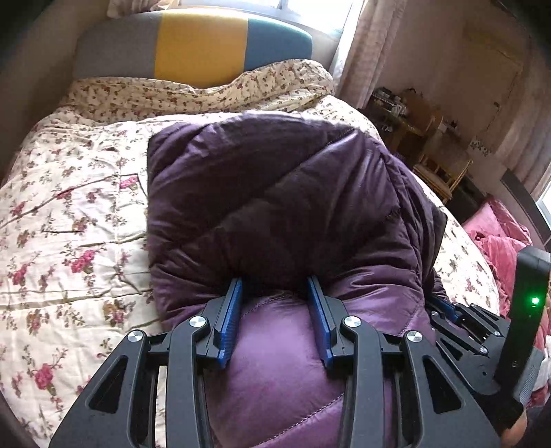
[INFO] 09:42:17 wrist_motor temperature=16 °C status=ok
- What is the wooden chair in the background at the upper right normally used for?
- Sitting on
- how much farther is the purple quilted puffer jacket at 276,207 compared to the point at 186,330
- about 4.3 centimeters
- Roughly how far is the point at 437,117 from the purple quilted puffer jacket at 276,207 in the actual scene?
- about 200.4 centimeters
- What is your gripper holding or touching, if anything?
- The gripper is holding a piece of shiny purple padded fabric.
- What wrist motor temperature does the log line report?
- 16 °C
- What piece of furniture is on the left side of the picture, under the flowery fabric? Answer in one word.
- Bed
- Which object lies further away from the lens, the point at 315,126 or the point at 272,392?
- the point at 315,126
